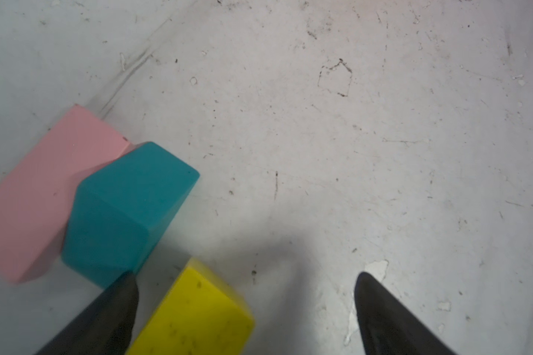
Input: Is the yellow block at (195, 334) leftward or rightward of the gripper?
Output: left
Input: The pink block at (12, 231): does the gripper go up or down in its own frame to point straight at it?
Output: up
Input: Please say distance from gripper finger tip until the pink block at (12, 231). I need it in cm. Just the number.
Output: 8.8
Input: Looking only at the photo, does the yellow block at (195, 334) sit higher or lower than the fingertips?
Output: lower
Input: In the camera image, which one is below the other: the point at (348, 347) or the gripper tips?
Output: the point at (348, 347)
